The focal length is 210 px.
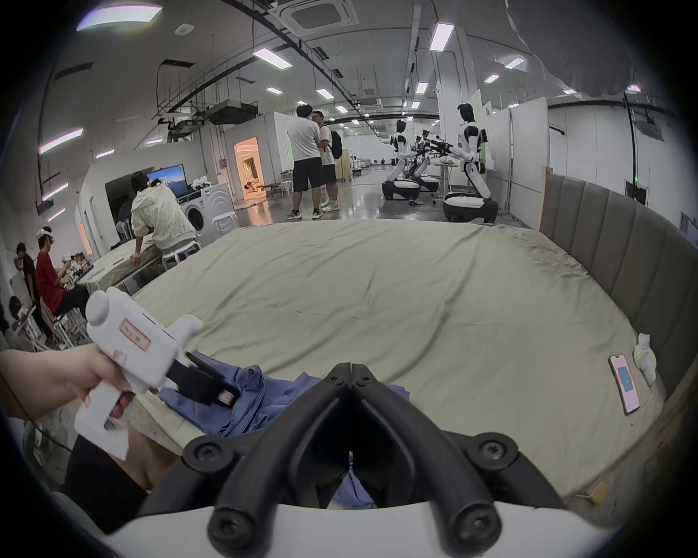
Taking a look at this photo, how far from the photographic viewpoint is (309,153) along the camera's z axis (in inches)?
99.44

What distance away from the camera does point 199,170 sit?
556.4 centimetres

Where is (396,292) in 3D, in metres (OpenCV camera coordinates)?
(0.120, 0.034, 0.512)

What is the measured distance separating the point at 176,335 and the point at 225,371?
0.157 metres

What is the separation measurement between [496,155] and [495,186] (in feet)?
1.931

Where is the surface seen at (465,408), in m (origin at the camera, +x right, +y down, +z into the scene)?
(0.176, 0.195, 0.239)

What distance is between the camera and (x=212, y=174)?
5977mm

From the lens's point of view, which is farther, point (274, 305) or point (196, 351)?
point (274, 305)

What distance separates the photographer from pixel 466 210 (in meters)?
2.166

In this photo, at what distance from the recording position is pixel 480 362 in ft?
1.001

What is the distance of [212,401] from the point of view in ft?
0.692

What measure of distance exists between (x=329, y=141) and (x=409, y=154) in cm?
148.7

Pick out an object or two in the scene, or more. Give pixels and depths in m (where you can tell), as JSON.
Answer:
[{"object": "phone", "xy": [626, 383]}, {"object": "grey padded headboard", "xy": [623, 242]}, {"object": "shirt", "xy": [245, 400], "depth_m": 0.252}]

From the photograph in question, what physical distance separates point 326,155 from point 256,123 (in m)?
5.341

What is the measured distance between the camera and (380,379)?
0.307 meters

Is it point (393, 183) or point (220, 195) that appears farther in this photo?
point (393, 183)

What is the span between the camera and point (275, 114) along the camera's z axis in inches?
214.12

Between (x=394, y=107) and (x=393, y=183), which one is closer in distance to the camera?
(x=393, y=183)
